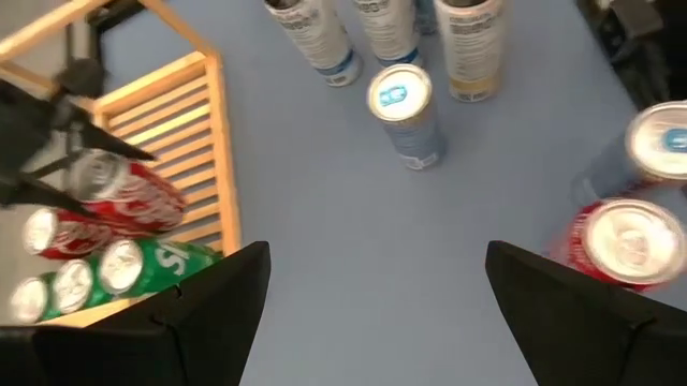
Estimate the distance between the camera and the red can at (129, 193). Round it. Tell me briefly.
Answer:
The red can at (129, 193) sits about 34 cm away.
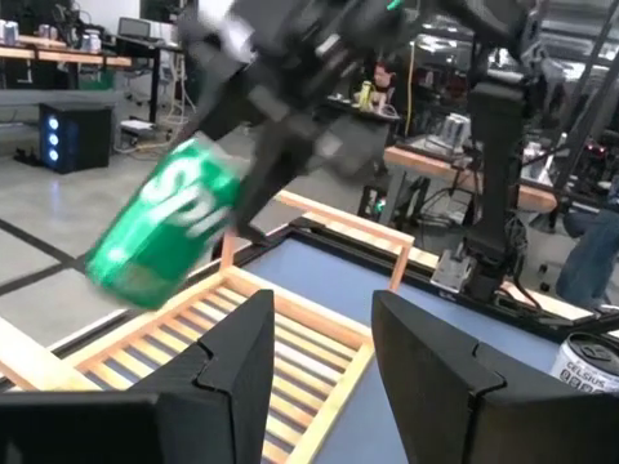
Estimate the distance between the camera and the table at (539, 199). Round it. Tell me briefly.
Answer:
The table at (539, 199) sits about 192 cm away.
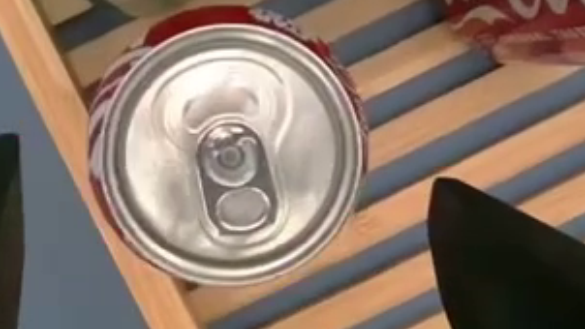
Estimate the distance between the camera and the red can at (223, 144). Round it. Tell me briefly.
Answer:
The red can at (223, 144) sits about 12 cm away.
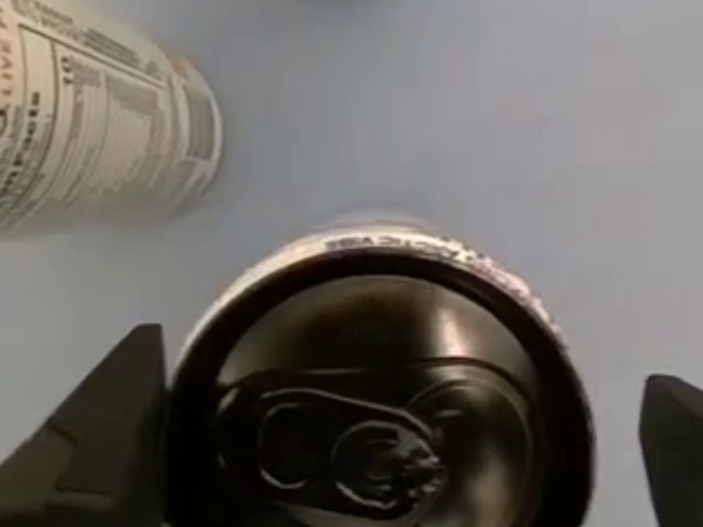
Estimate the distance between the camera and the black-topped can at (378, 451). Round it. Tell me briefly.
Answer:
The black-topped can at (378, 451) sits about 8 cm away.
